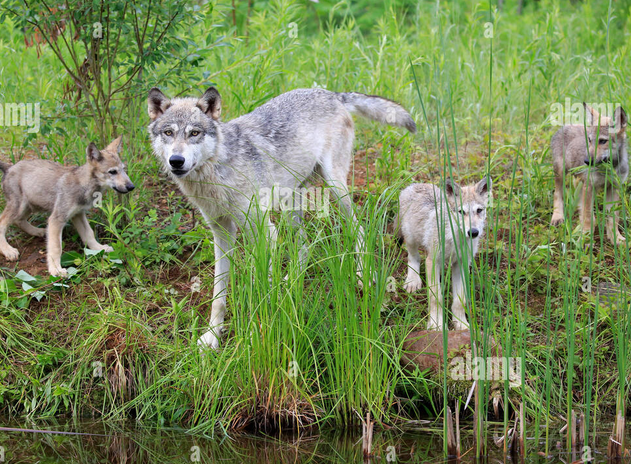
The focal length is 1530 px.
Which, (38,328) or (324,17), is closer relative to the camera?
(38,328)

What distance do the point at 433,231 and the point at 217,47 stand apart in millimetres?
3772

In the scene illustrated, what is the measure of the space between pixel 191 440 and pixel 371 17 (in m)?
15.1

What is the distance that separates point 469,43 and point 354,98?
4.38 metres

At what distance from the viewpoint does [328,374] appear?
9831 millimetres

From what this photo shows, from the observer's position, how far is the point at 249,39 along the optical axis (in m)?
16.7

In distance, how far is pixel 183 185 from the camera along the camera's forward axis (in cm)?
1082

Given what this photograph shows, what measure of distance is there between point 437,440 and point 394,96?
22.0ft

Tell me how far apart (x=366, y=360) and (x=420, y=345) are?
910mm

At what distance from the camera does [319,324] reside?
9533 millimetres

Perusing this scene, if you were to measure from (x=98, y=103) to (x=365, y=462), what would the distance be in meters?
5.55

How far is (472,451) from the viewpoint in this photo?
853 cm

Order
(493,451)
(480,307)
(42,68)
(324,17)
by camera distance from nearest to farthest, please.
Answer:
(493,451) → (480,307) → (42,68) → (324,17)

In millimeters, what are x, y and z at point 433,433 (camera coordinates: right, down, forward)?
(712, 1218, 9246)

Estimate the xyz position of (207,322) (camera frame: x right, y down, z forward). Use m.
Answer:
(-0.78, 0.66, 11.05)

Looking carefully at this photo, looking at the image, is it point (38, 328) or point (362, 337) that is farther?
point (38, 328)

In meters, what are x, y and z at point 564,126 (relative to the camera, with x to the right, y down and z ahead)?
(2.05, -0.86, 12.55)

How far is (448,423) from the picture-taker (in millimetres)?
8270

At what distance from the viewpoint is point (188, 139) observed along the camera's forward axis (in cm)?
1027

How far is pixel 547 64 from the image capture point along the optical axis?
16.1 meters

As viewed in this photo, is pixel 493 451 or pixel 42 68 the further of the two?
pixel 42 68

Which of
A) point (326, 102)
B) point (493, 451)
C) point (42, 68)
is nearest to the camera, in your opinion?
point (493, 451)

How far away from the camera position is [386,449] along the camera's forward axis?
28.8 ft
